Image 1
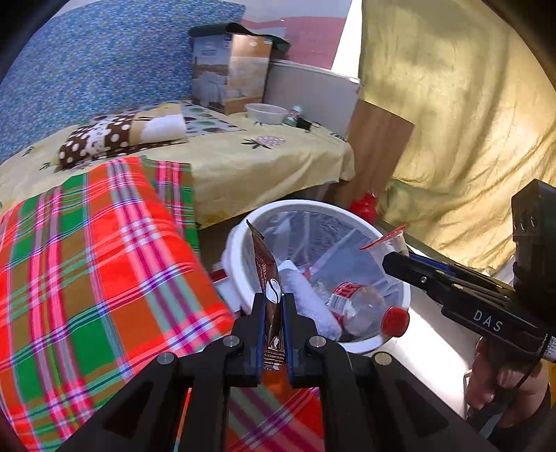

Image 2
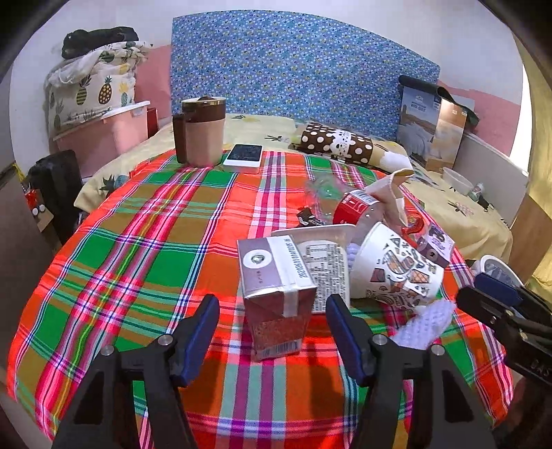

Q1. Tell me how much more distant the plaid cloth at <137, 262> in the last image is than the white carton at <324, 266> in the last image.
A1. 4.4 cm.

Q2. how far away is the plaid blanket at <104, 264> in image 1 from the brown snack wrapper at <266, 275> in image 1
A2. 17.8 cm.

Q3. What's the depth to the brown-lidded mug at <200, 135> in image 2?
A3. 33.1 cm.

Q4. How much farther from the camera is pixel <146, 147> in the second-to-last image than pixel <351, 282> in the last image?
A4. 38.4 cm.

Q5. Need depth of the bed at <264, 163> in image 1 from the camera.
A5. 64.0 cm.

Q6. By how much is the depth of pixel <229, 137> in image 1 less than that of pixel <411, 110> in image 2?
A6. 25.0 cm.

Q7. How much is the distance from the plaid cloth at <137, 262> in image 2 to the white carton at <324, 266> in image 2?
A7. 18.0 cm.

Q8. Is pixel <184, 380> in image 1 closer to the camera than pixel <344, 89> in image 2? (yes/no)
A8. Yes.

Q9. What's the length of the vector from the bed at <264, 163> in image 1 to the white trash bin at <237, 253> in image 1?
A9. 48.8 cm.

